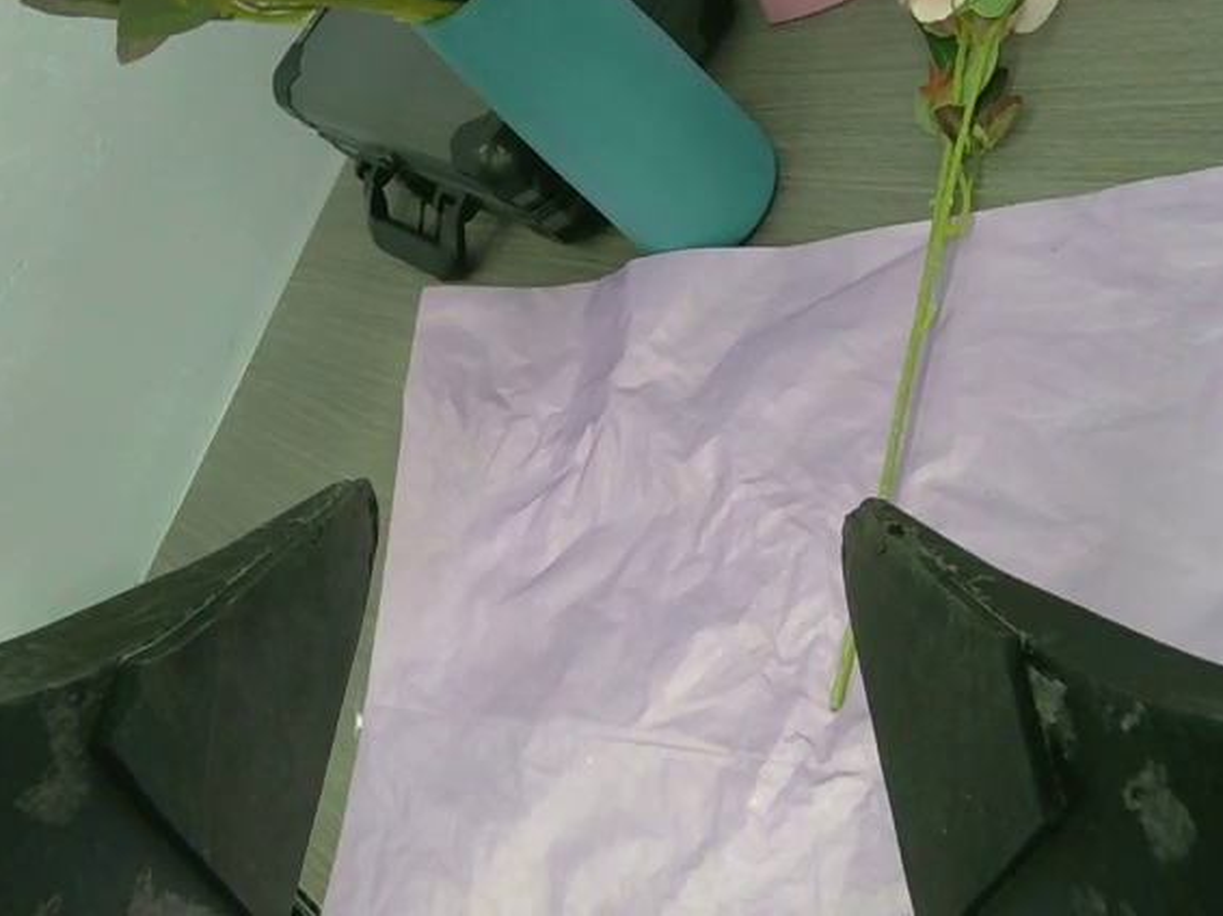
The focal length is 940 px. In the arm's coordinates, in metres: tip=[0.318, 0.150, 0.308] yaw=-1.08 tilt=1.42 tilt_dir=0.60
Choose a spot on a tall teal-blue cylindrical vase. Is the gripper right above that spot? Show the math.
Tall teal-blue cylindrical vase: pixel (558, 50)
Spot straight below the gripper: (1037, 747)
Offset right in the picture ≈ -0.112 m
Offset up in the picture ≈ 0.293 m
Picture right, in the arm's axes = (cos(yaw), sin(yaw)) = (cos(-1.08), sin(-1.08)) = (0.471, -0.882)
Picture up, in the arm's axes = (-sin(yaw), cos(yaw)) = (0.882, 0.471)
Move = offset right × picture right + offset up × picture up = -0.112 × (0.471, -0.882) + 0.293 × (0.882, 0.471) = (0.206, 0.237) m
Target = tip + move = (0.318, 0.150) + (0.206, 0.237) = (0.524, 0.387) m
Length of the move = √(0.206² + 0.237²) = 0.314 m
Lined up (within 0.02 m)? 0.314 ≥ 0.02, so no
